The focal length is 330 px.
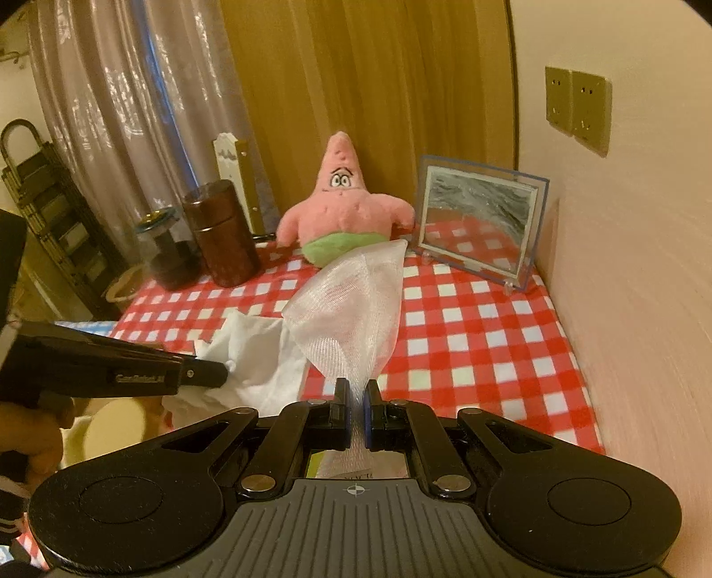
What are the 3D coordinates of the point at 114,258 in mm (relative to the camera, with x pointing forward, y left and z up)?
(1846, 1645, 326)

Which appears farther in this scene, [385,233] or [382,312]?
[385,233]

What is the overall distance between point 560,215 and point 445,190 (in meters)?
0.185

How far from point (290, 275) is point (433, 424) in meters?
0.548

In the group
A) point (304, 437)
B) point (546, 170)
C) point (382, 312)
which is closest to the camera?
point (304, 437)

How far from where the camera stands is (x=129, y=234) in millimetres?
1717

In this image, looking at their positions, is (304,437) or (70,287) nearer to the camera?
(304,437)

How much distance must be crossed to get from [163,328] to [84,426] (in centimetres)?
31.8

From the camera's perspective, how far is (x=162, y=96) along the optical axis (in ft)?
3.827

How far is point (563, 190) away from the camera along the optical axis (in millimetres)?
367

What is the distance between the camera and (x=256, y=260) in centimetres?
63.3

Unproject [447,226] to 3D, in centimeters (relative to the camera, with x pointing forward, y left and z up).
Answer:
(51.0, -15.2, 12.9)

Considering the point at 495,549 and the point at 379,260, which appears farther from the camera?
the point at 379,260

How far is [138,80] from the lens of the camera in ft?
3.533

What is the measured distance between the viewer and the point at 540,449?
0.211ft

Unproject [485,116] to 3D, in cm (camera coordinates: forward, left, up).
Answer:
(48.5, -23.5, 33.6)

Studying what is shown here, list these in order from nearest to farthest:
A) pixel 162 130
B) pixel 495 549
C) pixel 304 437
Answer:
1. pixel 495 549
2. pixel 304 437
3. pixel 162 130

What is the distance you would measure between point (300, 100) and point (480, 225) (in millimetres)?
382

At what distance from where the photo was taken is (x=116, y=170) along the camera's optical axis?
140.2cm

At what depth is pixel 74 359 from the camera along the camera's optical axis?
11.5cm

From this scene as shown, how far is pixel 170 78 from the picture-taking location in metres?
1.098

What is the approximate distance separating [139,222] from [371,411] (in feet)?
2.267

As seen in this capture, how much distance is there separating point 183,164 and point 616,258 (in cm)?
173.4
